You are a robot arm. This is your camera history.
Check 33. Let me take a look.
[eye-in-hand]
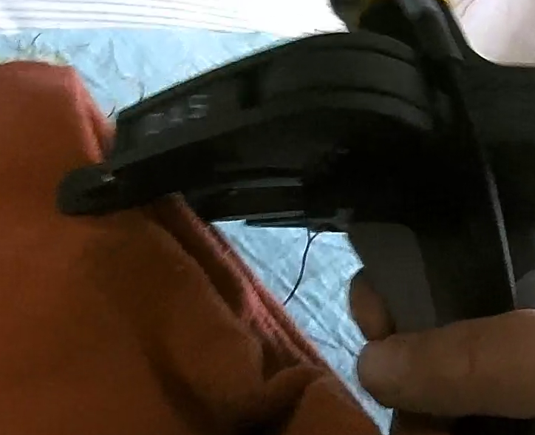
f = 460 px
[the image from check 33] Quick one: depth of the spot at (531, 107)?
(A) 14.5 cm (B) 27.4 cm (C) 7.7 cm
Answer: C
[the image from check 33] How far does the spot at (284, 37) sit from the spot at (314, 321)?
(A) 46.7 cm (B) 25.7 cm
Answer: A
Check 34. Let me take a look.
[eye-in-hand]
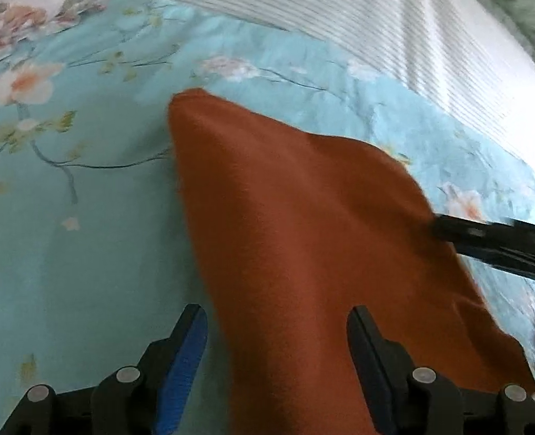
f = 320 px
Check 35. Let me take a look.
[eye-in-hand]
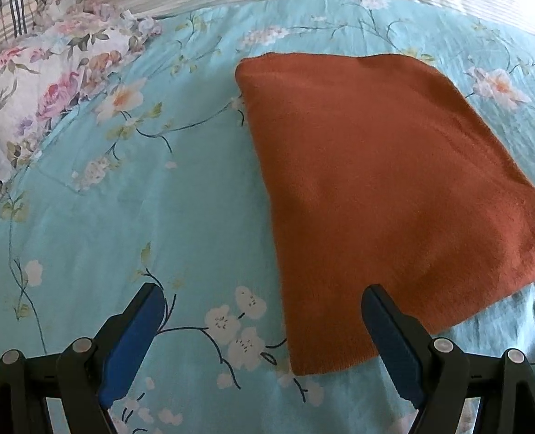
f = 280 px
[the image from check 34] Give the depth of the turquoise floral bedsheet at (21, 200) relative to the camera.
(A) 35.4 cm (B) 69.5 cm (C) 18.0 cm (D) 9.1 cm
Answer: C
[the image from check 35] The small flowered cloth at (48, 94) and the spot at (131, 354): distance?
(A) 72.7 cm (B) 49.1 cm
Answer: B
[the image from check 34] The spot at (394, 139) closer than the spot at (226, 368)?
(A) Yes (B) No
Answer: B
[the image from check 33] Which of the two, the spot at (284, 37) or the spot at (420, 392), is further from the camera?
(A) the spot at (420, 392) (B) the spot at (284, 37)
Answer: B
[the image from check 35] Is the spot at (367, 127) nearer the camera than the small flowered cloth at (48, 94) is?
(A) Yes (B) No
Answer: A
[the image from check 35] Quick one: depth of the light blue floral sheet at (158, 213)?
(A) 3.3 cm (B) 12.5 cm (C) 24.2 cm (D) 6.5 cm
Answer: C
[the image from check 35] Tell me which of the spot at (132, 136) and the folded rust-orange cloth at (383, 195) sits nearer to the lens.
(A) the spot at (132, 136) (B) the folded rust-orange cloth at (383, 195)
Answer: B
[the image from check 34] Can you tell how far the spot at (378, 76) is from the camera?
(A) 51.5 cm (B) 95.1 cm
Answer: A
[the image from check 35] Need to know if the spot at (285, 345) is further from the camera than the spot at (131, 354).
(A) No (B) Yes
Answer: B
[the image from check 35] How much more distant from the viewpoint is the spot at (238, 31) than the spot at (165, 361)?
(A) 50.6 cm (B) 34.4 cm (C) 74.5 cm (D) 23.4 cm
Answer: D
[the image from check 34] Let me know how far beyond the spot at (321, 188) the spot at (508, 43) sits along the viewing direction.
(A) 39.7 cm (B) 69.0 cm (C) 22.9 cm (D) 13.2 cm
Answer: C
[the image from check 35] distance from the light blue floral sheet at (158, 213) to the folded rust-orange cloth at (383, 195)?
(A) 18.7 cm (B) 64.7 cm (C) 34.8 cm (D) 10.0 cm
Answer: A
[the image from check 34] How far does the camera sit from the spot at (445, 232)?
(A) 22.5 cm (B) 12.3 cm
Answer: A
